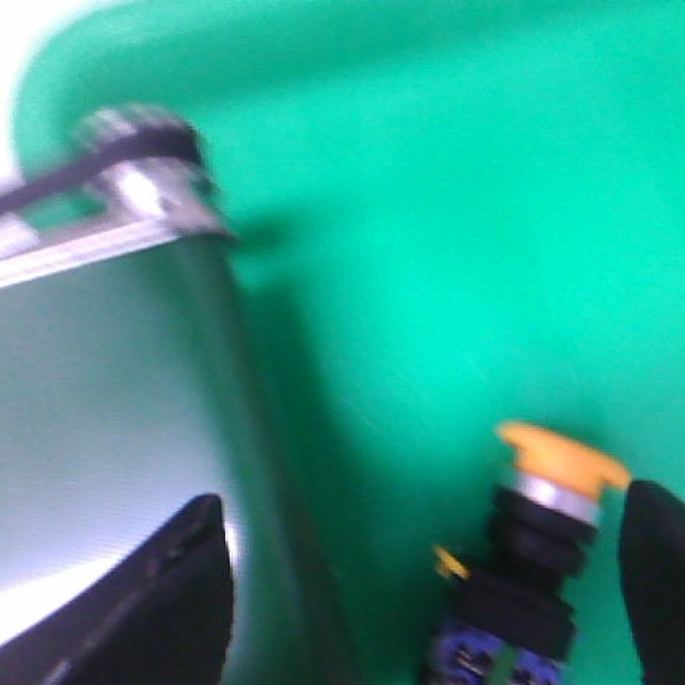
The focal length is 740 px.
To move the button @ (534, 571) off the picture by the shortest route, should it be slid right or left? right
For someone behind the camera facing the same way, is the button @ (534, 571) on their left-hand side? no
